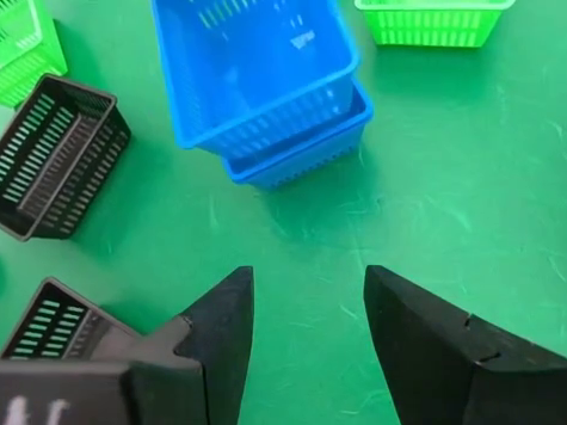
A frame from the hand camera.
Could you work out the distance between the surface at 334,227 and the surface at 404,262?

Best guess: 59 mm.

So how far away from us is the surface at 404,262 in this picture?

Roughly 286 mm.

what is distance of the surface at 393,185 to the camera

It's roughly 307 mm from the lens.

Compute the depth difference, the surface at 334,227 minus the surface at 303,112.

71 mm.

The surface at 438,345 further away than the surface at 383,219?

nope

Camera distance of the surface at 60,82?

The camera is 382 mm from the surface at 60,82.

